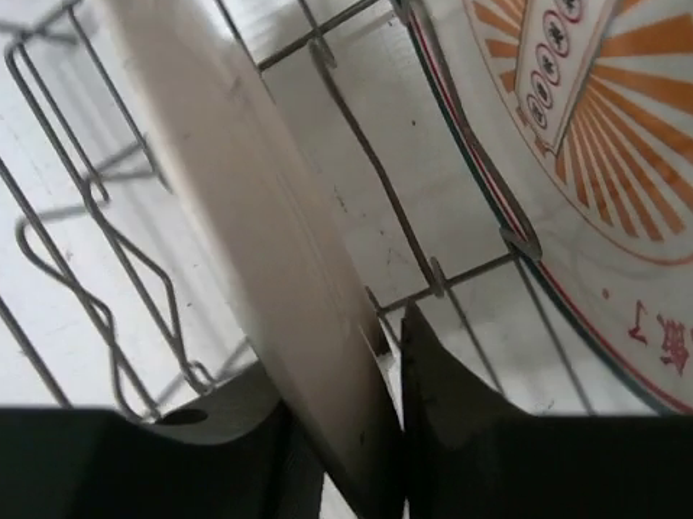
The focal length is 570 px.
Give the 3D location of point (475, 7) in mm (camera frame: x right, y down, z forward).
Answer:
(38, -74, 163)

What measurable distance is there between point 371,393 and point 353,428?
0.02 meters

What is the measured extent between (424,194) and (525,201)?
0.05m

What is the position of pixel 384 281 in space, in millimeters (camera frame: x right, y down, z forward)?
(17, 10, 258)

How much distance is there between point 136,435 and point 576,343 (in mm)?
228

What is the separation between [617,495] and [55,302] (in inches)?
13.38

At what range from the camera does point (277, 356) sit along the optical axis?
0.271 feet

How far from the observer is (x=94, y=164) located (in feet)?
0.93

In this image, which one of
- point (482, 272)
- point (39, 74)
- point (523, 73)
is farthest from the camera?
point (39, 74)

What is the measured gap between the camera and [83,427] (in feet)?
0.12

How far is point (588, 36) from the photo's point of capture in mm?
112

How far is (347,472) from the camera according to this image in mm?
90

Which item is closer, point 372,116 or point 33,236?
point 372,116

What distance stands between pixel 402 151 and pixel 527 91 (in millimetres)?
84

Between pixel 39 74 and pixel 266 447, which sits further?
pixel 39 74

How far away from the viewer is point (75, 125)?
280mm

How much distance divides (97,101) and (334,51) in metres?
0.12

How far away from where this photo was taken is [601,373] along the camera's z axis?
0.24 meters

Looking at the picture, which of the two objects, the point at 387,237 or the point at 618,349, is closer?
the point at 618,349

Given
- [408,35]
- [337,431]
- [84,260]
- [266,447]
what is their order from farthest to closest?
[84,260] > [408,35] > [337,431] > [266,447]

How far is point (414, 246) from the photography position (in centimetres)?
24.8

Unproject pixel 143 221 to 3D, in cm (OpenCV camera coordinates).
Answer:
(-9.9, -1.9, 28.7)

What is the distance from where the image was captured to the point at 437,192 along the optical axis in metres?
0.24
